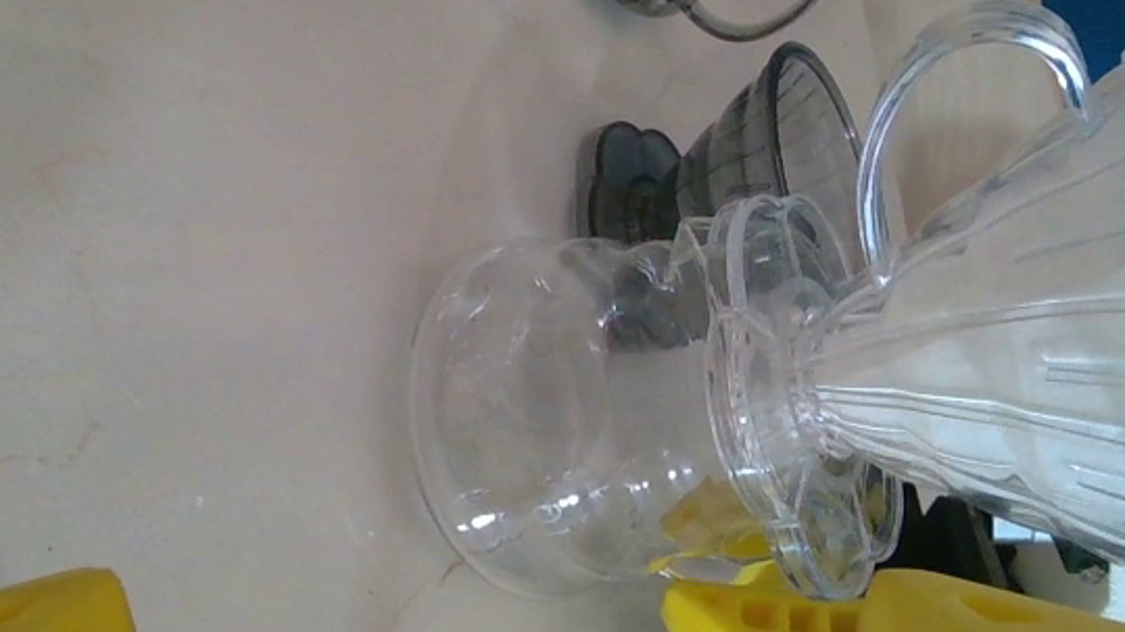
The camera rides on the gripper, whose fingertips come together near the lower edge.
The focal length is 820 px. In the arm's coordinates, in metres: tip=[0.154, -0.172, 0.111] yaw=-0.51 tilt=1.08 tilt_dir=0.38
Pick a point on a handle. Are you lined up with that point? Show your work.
Handle: at (1017, 23)
Spot straight below the gripper: (90, 593)
Error right in the image ≈ 0.067 m
Error up in the image ≈ 0.089 m
Image right, in the arm's axes = (cos(yaw), sin(yaw)) = (cos(-0.51), sin(-0.51)) = (0.873, -0.488)
Image up, in the arm's axes = (-sin(yaw), cos(yaw)) = (0.488, 0.873)
Move = error right × image right + error up × image up = 0.067 × (0.873, -0.488) + 0.089 × (0.488, 0.873) = (0.102, 0.045) m
New position = tip + move = (0.154, -0.172) + (0.102, 0.045) = (0.256, -0.127) m
Distance to move = √(0.102² + 0.045²) = 0.111 m
Lined up (within 0.02 m)? 0.111 ≥ 0.02, so no
